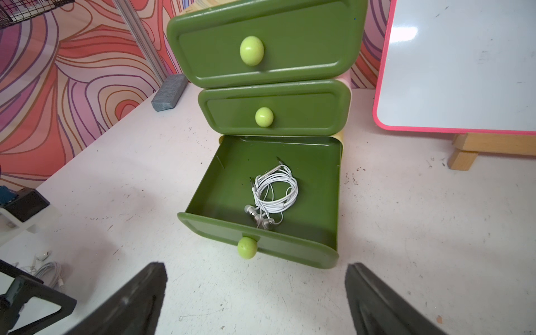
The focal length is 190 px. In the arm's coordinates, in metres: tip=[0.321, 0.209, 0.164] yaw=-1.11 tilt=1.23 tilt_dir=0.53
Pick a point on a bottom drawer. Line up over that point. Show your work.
Bottom drawer: pixel (302, 241)
Where the gripper would land: (286, 319)
Offset right in the image ≈ 0.027 m
Offset up in the image ≈ 0.055 m
Image right, in the arm's axes = (cos(yaw), sin(yaw)) = (cos(-1.11), sin(-1.11)) = (0.445, -0.896)
Image up, in the arm's axes = (-sin(yaw), cos(yaw)) = (0.896, 0.445)
Move = offset right * image right + offset up * image up = 0.027 * (0.445, -0.896) + 0.055 * (0.896, 0.445) = (0.061, 0.000) m
Goal = tip + move = (0.321, 0.209) + (0.061, 0.000) = (0.382, 0.209) m
Distance to move = sqrt(0.061^2 + 0.000^2) = 0.061 m
Already lined up (within 0.02 m)? 0.061 >= 0.02, so no
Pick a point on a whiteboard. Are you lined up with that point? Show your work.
Whiteboard: pixel (456, 78)
Where the gripper would land: (286, 319)
Offset right in the image ≈ 0.236 m
Offset up in the image ≈ 0.202 m
Image right, in the arm's axes = (cos(yaw), sin(yaw)) = (cos(-1.11), sin(-1.11)) = (0.445, -0.896)
Image up, in the arm's axes = (-sin(yaw), cos(yaw)) = (0.896, 0.445)
Move = offset right * image right + offset up * image up = 0.236 * (0.445, -0.896) + 0.202 * (0.896, 0.445) = (0.286, -0.122) m
Goal = tip + move = (0.321, 0.209) + (0.286, -0.122) = (0.607, 0.087) m
Distance to move = sqrt(0.286^2 + (-0.122)^2) = 0.311 m
Lined up (within 0.02 m)? 0.311 >= 0.02, so no
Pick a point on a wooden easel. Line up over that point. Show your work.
Wooden easel: pixel (471, 143)
Where the gripper would land: (286, 319)
Offset right in the image ≈ 0.256 m
Offset up in the image ≈ 0.158 m
Image right, in the arm's axes = (cos(yaw), sin(yaw)) = (cos(-1.11), sin(-1.11)) = (0.445, -0.896)
Image up, in the arm's axes = (-sin(yaw), cos(yaw)) = (0.896, 0.445)
Move = offset right * image right + offset up * image up = 0.256 * (0.445, -0.896) + 0.158 * (0.896, 0.445) = (0.255, -0.159) m
Goal = tip + move = (0.321, 0.209) + (0.255, -0.159) = (0.576, 0.050) m
Distance to move = sqrt(0.255^2 + (-0.159)^2) = 0.301 m
Already lined up (within 0.02 m)? 0.301 >= 0.02, so no
